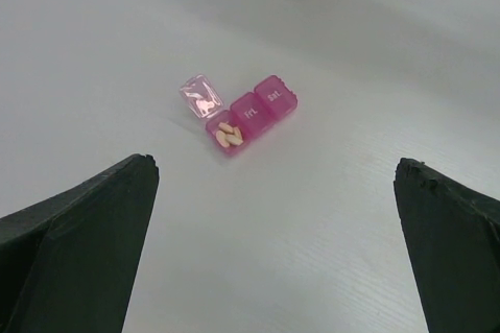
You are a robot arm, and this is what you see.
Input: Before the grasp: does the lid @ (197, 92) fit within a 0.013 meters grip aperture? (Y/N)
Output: N
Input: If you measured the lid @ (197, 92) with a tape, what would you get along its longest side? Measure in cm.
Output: My estimate is 3.9 centimeters.
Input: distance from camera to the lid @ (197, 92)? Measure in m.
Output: The lid @ (197, 92) sits about 0.376 meters away.
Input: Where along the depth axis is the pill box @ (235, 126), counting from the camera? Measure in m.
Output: The camera is 0.385 meters from the pill box @ (235, 126).
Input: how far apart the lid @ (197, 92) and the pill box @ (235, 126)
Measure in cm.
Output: Estimated: 4.7 centimeters.
